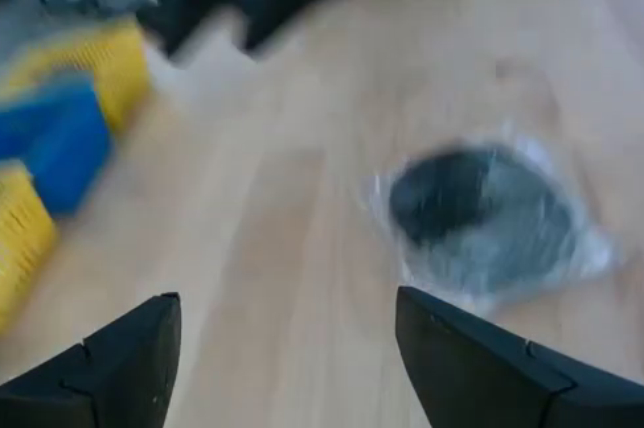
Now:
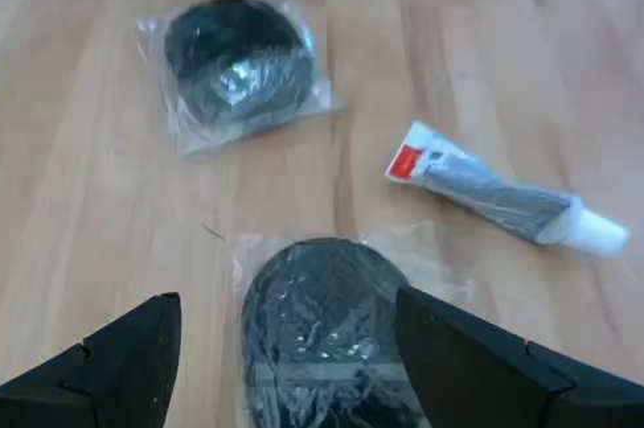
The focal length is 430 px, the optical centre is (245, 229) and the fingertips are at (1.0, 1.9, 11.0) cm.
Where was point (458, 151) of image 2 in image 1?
out of view
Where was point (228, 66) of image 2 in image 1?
[465, 224]
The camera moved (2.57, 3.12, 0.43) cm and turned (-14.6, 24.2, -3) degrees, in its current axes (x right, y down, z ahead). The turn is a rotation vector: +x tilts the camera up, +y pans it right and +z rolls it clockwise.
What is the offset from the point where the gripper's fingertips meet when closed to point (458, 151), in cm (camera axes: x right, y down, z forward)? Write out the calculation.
Same point in image 1: out of view, so can't triangulate
Depth by eye ≈ 20.0 cm
Right of the camera = (x - centre x) × depth / focal length = (458 - 245) × 20.0 / 430 = 9.9 cm
Down from the camera = (y - centre y) × depth / focal length = (151 - 229) × 20.0 / 430 = -3.6 cm
Offset = (right, down, depth) - fingertips = (9.9, -3.6, 20.0) - (1.0, 1.9, 11.0) = (8.9, -5.5, 9.0) cm
Would closing now pinch that exact spot? no
